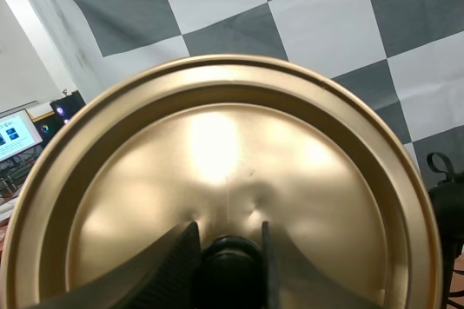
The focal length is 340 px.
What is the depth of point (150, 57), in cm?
60.0
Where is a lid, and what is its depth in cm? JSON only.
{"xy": [229, 143], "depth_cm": 15.5}
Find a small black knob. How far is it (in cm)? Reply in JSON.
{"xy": [228, 286], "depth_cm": 11.6}
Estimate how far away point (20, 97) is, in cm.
405.8
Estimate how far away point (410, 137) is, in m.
0.599
